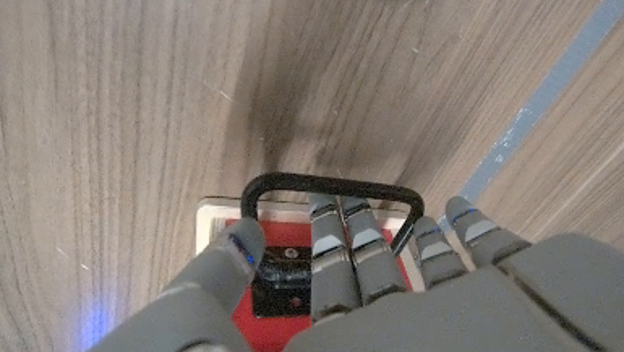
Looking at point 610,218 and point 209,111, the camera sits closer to point 209,111.
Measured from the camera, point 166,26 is 17 cm away.
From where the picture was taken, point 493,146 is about 24 cm away.
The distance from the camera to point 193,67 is 18 cm.
